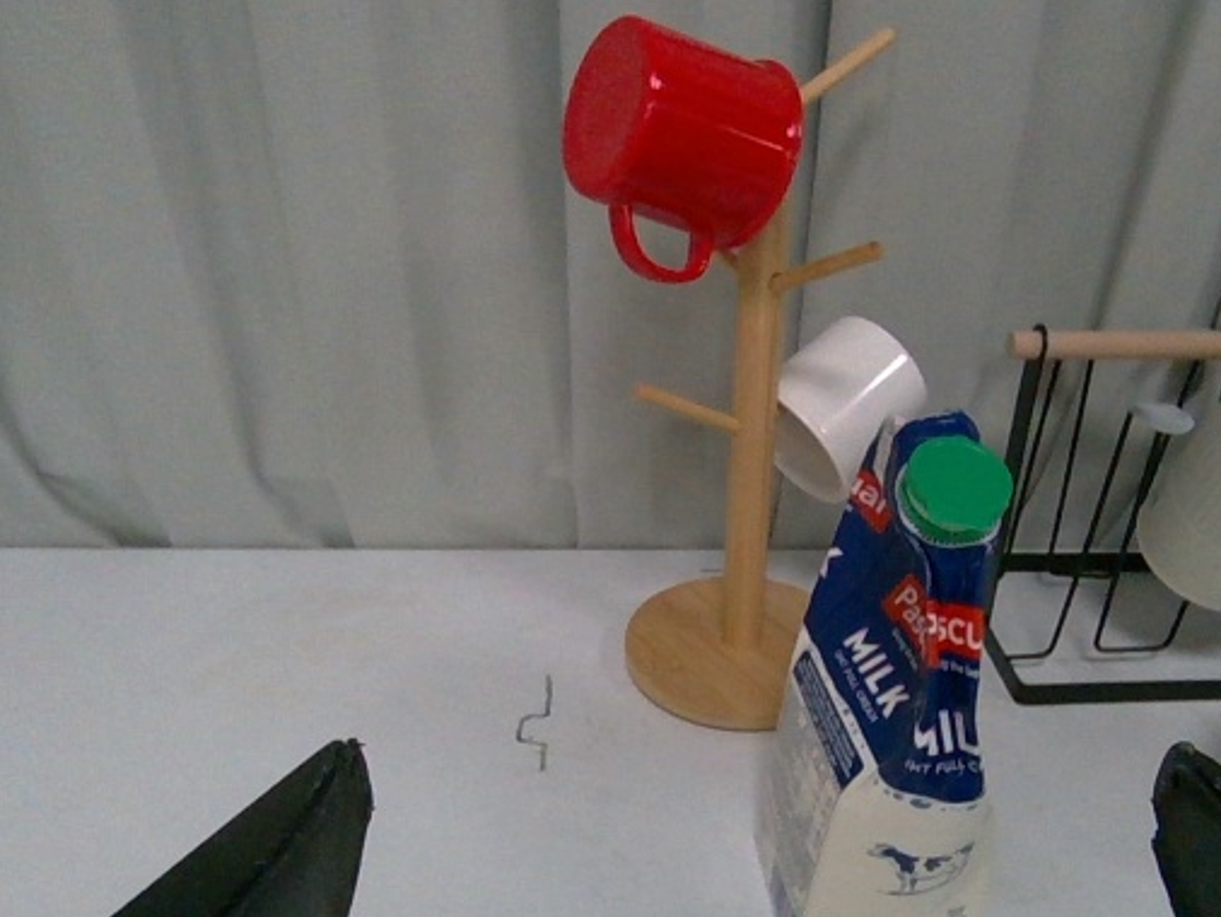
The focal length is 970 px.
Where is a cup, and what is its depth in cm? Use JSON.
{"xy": [681, 136], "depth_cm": 34.4}
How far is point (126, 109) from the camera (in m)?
0.445
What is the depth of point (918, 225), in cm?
48.4
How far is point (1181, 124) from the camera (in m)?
0.463
